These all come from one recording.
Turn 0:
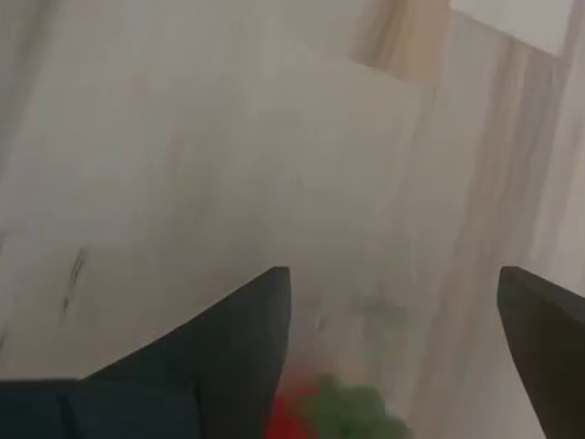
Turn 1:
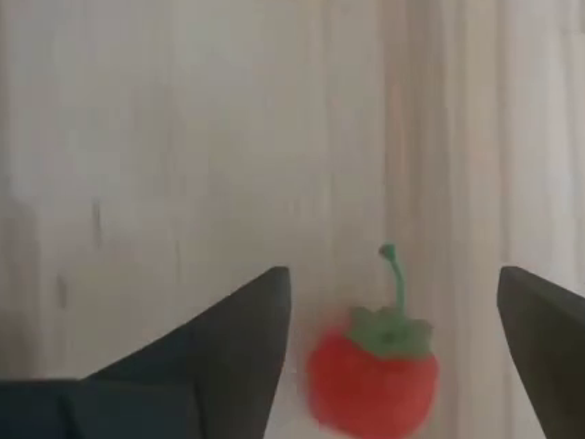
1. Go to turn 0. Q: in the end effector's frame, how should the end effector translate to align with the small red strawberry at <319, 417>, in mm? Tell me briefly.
About 21 mm to the left and 40 mm down.
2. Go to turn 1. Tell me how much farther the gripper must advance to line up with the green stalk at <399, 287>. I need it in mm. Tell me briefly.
Approx. 45 mm.
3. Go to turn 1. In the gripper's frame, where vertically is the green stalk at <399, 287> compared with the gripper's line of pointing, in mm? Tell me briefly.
Roughly 30 mm down.
